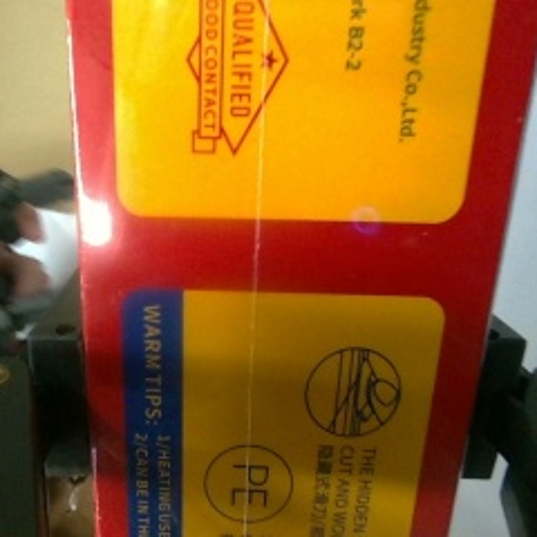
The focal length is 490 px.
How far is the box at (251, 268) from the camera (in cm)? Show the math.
Real span ≈ 5.7 cm
Edges: (81, 268), (497, 268)
Span in the image = 497 - 81 = 416 px
Depth = focal length × real span / span in the image = 490 × 5.7 / 416 = 6.7 cm
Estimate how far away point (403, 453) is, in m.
0.074
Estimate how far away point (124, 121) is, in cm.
6.3
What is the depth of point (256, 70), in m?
0.060
